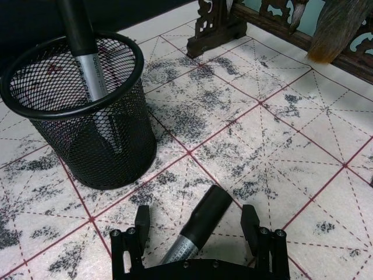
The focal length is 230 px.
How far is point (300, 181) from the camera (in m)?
0.197
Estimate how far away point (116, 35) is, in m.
0.165
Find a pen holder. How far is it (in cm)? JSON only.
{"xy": [88, 134], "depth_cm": 14.5}
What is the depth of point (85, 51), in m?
0.153
